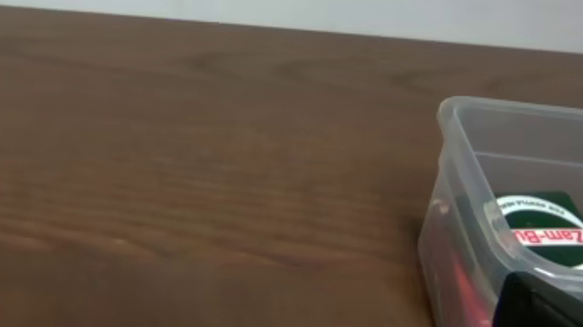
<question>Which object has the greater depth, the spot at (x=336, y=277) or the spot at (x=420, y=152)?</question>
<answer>spot at (x=420, y=152)</answer>
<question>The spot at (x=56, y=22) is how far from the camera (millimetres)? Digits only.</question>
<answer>545</answer>
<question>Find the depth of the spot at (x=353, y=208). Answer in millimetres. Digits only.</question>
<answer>382</answer>
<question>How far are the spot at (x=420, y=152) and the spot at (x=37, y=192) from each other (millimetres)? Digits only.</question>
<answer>286</answer>
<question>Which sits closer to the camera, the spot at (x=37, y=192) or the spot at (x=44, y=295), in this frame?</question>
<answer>spot at (x=44, y=295)</answer>
